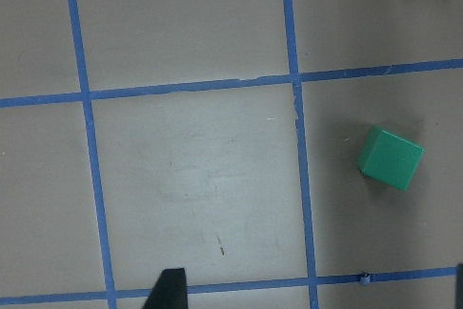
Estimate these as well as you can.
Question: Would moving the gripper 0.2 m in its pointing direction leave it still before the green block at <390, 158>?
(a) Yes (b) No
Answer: a

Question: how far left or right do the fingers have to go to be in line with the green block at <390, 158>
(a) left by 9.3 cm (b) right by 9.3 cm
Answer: b

